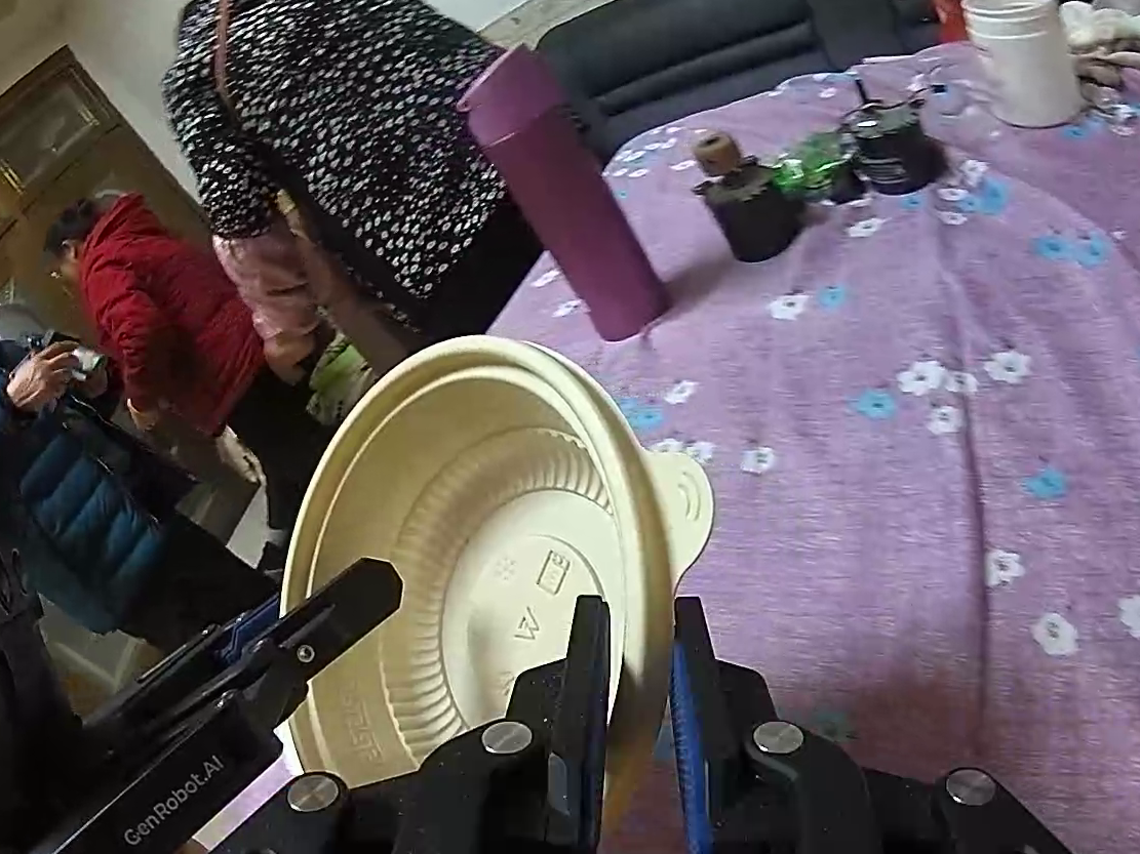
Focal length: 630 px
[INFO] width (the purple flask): 6.1cm
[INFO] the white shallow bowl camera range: 18.4cm
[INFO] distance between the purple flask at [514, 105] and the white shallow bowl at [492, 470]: 29.1cm
